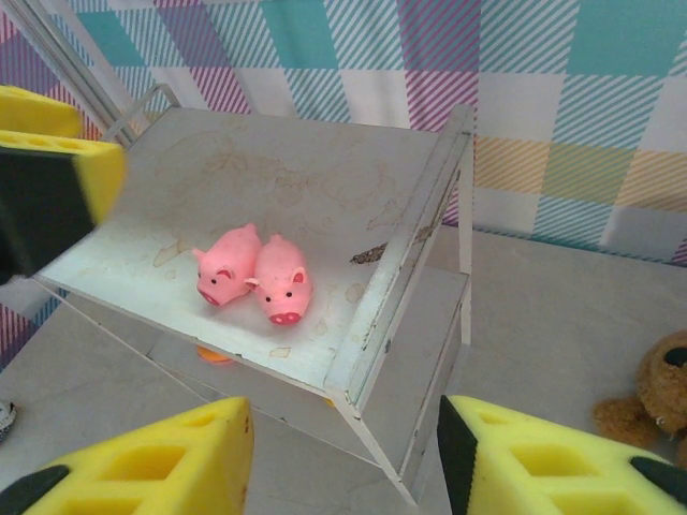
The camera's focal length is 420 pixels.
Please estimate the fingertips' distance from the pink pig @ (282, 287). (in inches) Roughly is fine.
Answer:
5 inches
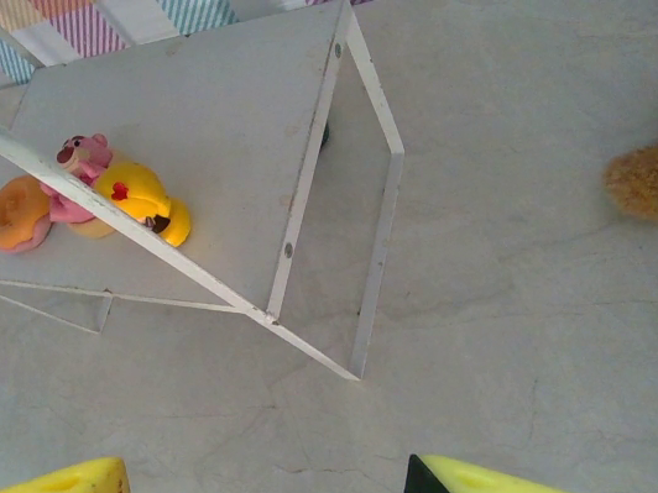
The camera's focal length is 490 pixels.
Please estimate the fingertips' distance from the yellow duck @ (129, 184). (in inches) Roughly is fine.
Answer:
7 inches
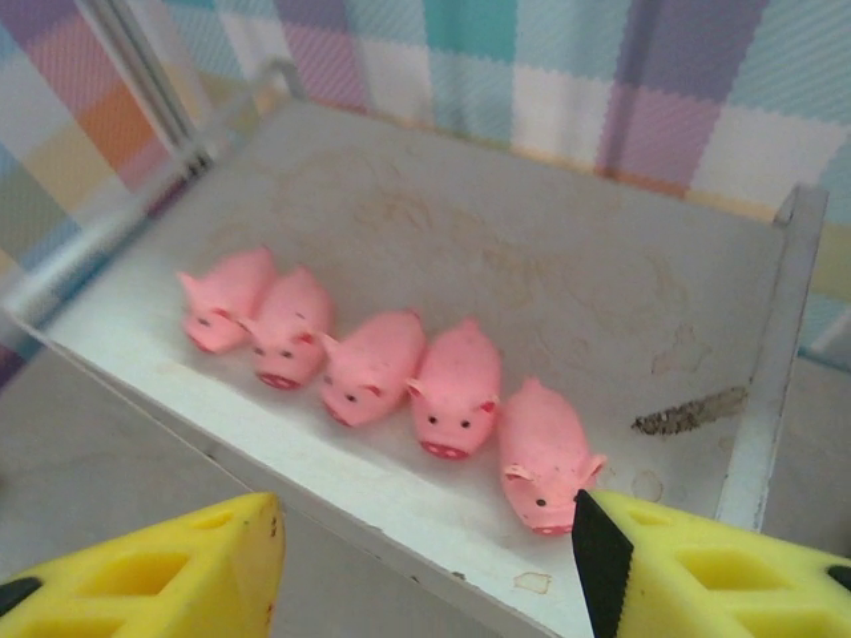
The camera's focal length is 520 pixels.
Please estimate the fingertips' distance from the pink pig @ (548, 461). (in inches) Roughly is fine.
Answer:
3 inches
